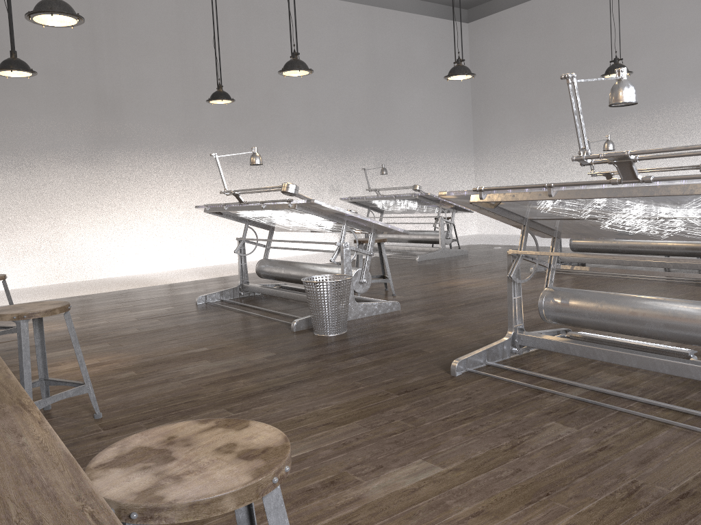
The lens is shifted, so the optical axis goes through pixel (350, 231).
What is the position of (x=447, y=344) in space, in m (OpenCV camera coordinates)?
(0.58, 0.68, 3.61)

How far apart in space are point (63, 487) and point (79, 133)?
27.5ft

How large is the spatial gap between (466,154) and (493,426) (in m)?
10.6

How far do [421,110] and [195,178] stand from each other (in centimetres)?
482

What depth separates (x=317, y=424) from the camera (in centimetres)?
245

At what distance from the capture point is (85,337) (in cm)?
440

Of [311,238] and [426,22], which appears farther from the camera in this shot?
[426,22]

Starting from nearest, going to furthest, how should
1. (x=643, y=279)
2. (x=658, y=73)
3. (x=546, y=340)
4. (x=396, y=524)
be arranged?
(x=396, y=524) → (x=546, y=340) → (x=643, y=279) → (x=658, y=73)

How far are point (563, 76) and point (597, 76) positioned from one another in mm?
8941

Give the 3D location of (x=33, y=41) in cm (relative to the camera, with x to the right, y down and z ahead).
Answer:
(-405, -242, 774)

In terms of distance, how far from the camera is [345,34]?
34.9 feet

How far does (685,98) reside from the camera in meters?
9.18

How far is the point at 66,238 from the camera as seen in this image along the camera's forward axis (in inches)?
315

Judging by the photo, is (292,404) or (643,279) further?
(643,279)

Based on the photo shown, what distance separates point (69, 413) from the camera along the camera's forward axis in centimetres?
276

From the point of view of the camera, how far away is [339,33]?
1057cm

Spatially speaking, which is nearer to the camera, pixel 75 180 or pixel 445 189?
pixel 75 180

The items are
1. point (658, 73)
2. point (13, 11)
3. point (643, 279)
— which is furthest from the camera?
point (658, 73)

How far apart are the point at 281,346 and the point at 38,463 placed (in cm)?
324

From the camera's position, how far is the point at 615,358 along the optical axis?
2.78m

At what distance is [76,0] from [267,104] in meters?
3.04

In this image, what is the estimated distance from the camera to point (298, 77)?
10.1m

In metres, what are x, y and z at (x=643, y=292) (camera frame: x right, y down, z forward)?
(2.39, 0.51, 4.94)
